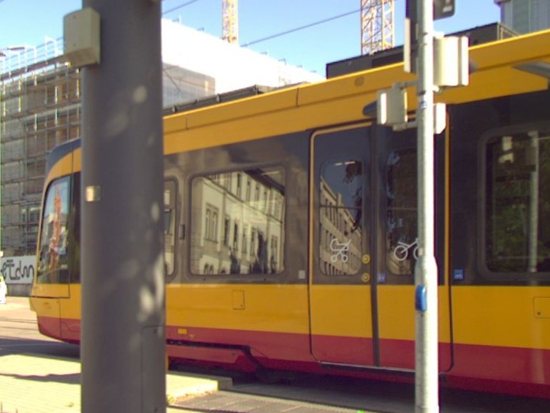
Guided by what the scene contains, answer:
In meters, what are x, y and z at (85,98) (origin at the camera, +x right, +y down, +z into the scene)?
(-0.87, -0.48, 3.30)

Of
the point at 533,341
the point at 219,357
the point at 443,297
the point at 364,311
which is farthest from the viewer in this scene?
the point at 219,357

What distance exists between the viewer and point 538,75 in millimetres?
6440

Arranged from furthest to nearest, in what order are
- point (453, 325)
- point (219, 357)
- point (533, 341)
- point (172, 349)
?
point (172, 349)
point (219, 357)
point (453, 325)
point (533, 341)

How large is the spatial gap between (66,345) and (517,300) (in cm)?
640

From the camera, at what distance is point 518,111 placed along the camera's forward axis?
6569mm

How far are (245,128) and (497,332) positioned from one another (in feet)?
11.4

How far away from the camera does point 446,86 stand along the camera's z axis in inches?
236

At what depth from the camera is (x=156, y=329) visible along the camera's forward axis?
9.04 m

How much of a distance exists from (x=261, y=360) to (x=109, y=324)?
8.45 ft

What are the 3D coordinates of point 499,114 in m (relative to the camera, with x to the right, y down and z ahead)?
(1.91, -0.76, 6.69)

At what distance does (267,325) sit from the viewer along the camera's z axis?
8.01 meters

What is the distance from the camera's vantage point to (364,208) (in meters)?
7.39

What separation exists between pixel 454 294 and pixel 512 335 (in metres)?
0.57

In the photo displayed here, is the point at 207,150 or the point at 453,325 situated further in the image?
the point at 207,150

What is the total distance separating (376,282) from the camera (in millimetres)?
7250

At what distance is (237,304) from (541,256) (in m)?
3.27

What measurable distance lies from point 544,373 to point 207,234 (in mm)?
4640

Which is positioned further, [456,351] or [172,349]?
[172,349]

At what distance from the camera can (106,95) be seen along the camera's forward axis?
3.21 m

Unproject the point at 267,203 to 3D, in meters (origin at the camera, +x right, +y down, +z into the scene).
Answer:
(-0.10, -0.03, 8.67)

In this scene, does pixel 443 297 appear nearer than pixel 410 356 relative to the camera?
Yes

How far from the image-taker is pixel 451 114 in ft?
19.5
